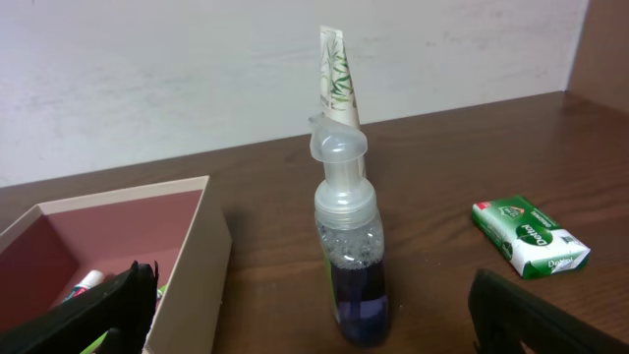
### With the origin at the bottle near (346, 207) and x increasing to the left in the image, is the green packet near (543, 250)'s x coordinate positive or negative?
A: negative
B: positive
A

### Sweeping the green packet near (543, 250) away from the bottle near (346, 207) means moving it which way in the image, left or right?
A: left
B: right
B

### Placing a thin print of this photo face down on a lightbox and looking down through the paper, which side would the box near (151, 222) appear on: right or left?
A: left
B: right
B

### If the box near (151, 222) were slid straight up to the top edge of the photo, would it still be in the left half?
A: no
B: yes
B

